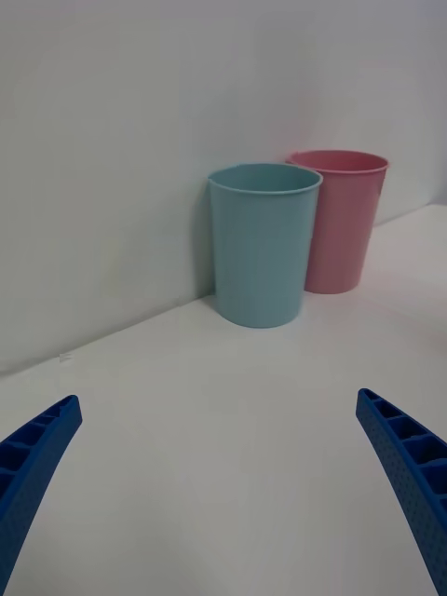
The surface at [296, 347] has a depth from the camera of 55.2 centimeters.
From where the picture was taken, the surface at [421, 228] is about 92.3 centimeters away.
Of the pair the surface at [132, 433] and the surface at [202, 213], the one farther out is the surface at [202, 213].
The depth of the surface at [122, 33] is 42.2 centimeters.
The straight-line distance between the surface at [128, 299] and the surface at [122, 33] is 35.0 centimeters.
